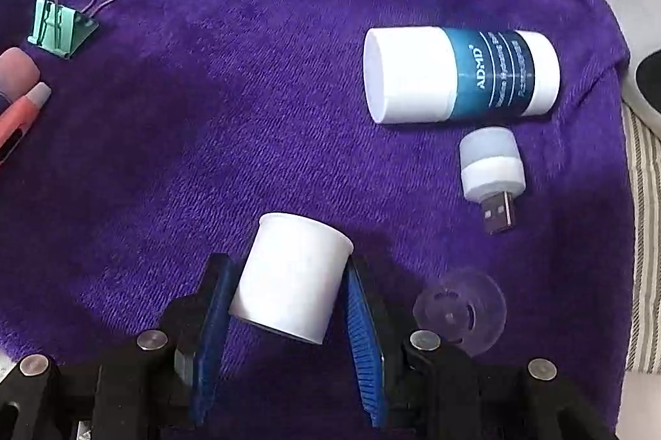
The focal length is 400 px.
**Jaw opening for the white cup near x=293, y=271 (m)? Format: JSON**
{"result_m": 0.026}

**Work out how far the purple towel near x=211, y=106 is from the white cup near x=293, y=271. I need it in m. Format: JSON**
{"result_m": 0.086}

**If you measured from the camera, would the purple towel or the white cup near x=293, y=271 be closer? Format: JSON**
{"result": "white cup"}

